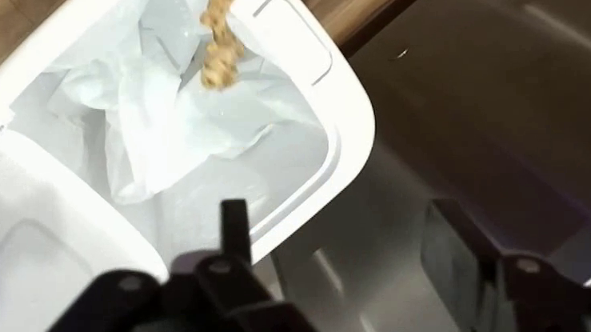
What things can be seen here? There is a white bin with a pale plastic liner, a lumpy tan item, black gripper parts, a dark shiny surface and some brown wood-like surface.
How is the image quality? The picture is somewhat soft and blurry, with bright white areas on the bin and a much darker right side.
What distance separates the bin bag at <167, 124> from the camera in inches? 29.5 inches
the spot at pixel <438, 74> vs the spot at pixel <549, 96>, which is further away The spot at pixel <438, 74>
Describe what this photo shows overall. A white bin with an open lid is lined with a pale plastic bag, and a lumpy tan item is at its upper edge. Dark gripper parts show along the bottom of the view. A dark, shiny surface fills the right side, with some brown wood-like surface near the top.
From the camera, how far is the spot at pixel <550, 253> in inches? 17.5 inches
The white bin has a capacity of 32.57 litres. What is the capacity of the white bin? 32.57 litres
